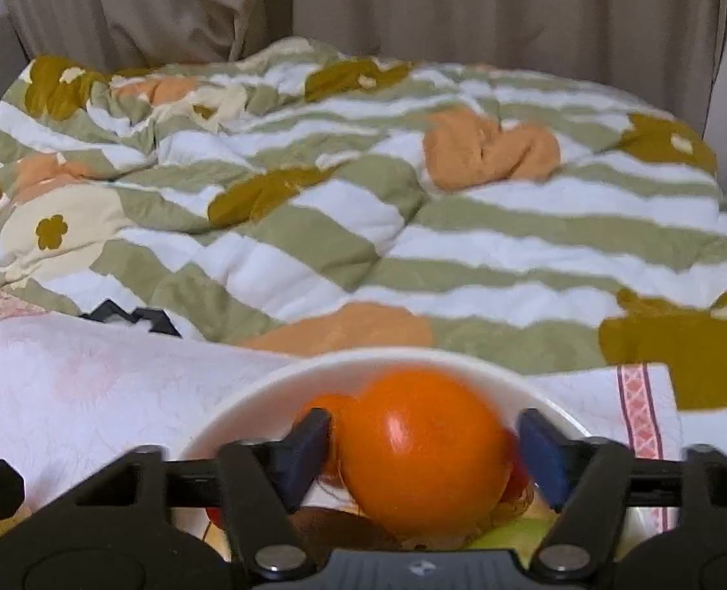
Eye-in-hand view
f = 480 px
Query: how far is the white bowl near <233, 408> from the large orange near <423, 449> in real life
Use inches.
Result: 3.9 inches or so.
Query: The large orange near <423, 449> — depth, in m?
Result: Roughly 0.134 meters.
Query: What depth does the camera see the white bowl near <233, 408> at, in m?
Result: Depth: 0.199 meters.
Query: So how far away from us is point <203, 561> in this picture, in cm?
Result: 5.5 centimeters from the camera.
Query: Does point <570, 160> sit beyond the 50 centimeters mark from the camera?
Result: yes
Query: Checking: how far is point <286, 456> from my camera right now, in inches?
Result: Depth: 4.0 inches.
